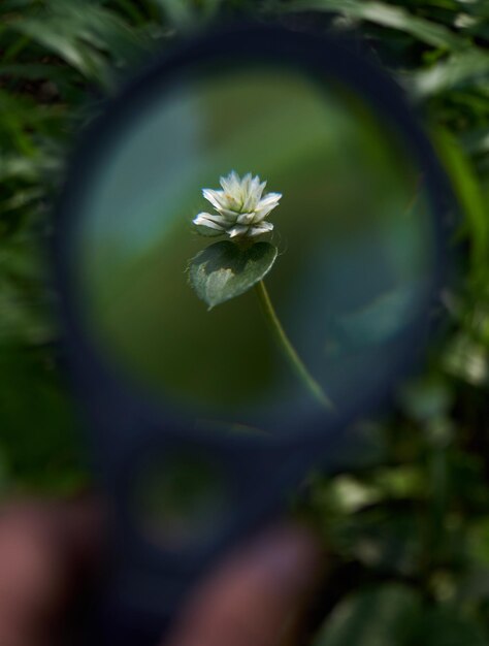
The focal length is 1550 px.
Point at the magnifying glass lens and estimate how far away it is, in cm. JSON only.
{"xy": [308, 234], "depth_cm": 37.1}
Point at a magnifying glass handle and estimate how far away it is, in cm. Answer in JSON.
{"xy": [122, 628], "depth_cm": 29.4}
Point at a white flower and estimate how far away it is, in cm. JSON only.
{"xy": [239, 206], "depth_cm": 34.9}
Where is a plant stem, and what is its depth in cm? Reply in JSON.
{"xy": [290, 348], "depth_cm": 35.5}
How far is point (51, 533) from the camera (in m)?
0.318
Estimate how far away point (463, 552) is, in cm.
41.5
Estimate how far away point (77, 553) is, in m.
0.312
